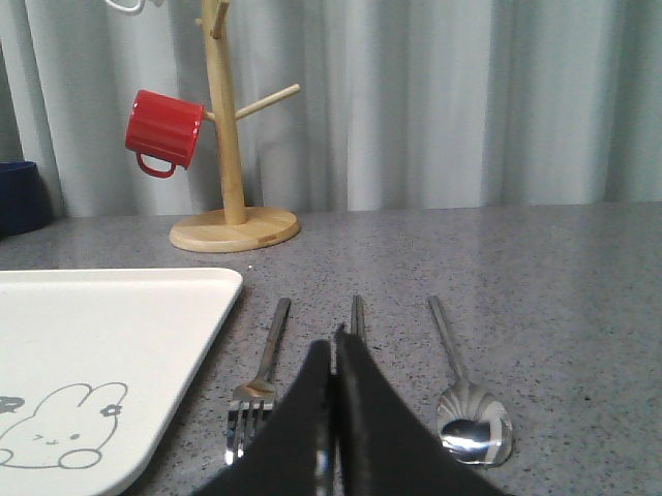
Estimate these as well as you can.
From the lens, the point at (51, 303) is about 42.8 cm away.
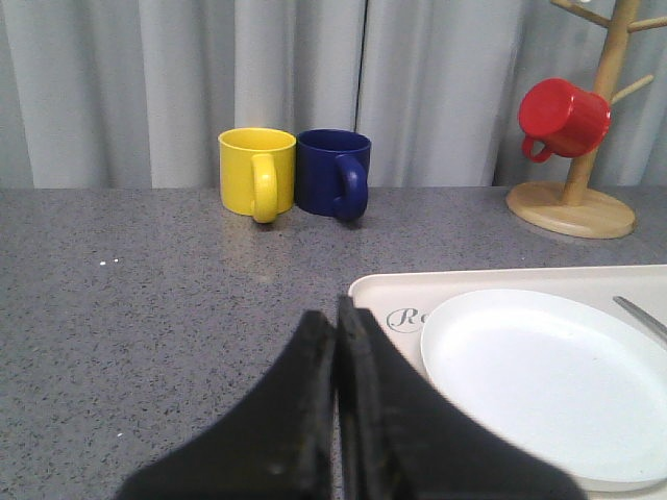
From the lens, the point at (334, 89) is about 62.5 cm away.
